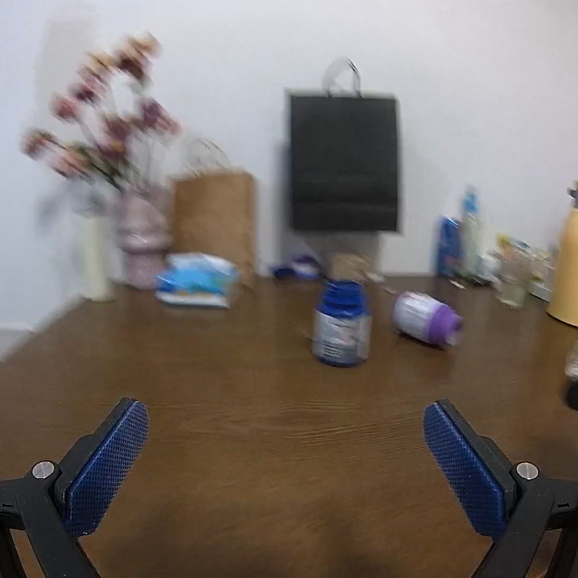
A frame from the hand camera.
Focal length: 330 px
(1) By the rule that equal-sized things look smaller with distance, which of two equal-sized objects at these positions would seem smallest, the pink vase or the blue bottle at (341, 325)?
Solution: the pink vase
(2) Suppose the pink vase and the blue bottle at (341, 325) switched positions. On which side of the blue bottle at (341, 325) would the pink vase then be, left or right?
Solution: right
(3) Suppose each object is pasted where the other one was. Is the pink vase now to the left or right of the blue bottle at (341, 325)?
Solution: right
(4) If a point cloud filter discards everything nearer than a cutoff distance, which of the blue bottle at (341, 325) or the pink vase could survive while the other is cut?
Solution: the pink vase
